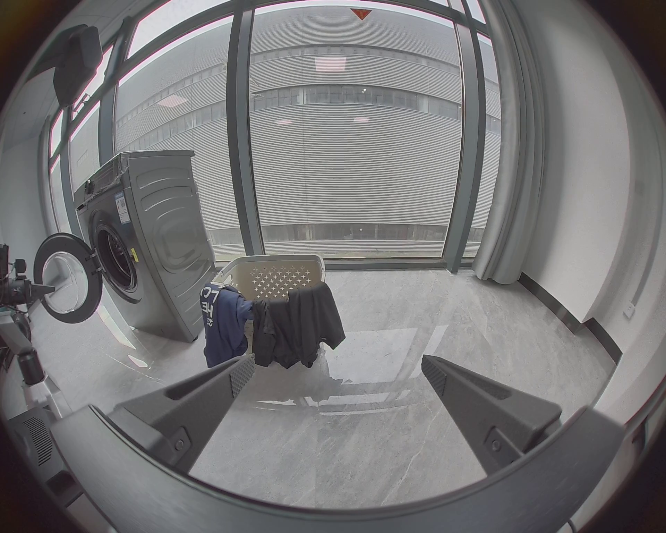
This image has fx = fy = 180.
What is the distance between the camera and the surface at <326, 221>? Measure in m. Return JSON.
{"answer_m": 1.235}
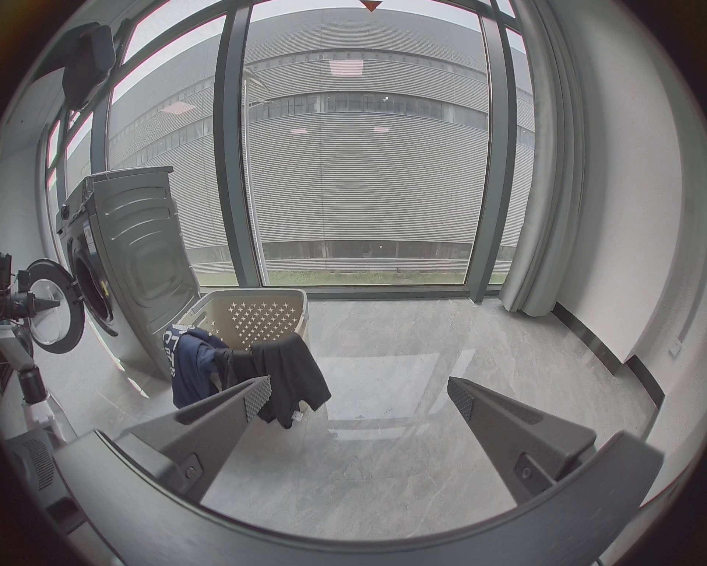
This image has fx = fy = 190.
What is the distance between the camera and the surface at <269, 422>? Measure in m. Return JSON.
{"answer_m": 0.519}
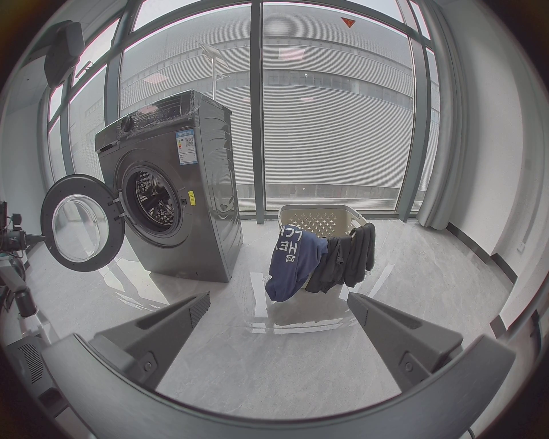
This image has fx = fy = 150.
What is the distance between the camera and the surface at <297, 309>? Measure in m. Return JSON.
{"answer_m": 0.603}
